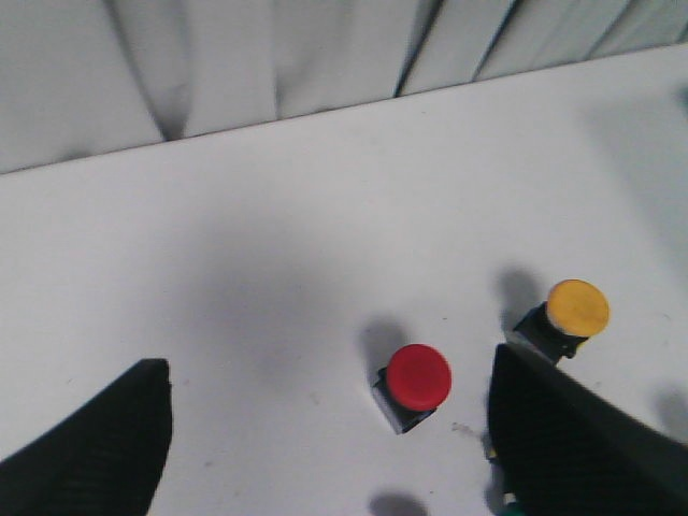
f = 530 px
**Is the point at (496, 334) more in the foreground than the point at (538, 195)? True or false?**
true

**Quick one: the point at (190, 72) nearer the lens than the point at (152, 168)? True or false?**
true

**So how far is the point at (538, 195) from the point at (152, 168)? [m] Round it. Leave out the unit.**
0.33

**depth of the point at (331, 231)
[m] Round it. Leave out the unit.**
0.44

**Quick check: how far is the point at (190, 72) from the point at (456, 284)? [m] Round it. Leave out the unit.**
0.26

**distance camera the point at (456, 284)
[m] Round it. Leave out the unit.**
0.42

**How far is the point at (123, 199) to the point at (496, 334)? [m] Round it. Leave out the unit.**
0.32

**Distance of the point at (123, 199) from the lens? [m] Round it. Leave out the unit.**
0.44

